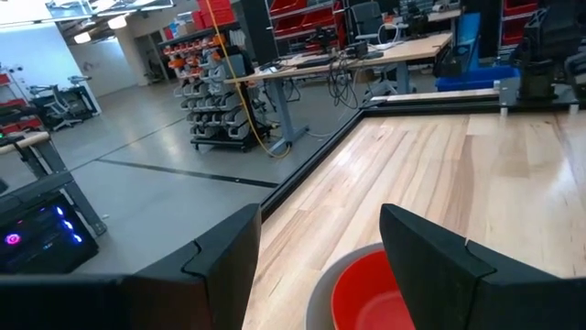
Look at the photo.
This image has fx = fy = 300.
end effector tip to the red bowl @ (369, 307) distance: 20.0 cm
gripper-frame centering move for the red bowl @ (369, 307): 5.7 cm right / 15.5 cm down
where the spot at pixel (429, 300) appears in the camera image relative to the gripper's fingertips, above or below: below
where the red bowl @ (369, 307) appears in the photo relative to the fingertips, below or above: below
